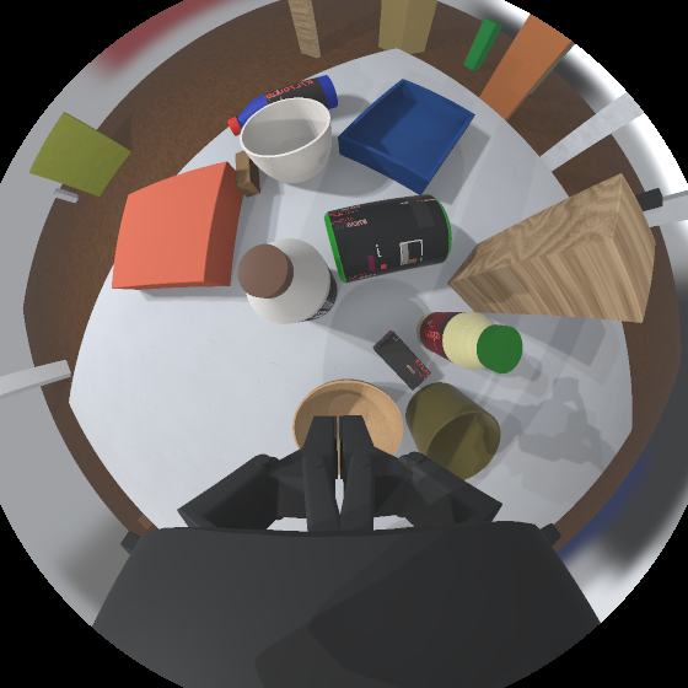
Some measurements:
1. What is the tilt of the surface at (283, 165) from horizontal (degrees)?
Roughly 88 deg
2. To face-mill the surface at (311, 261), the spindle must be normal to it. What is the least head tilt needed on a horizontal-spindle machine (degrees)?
Roughly 33 deg
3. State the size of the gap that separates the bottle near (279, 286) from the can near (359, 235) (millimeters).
Roughly 6 millimetres
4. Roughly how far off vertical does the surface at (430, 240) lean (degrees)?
Roughly 58 deg
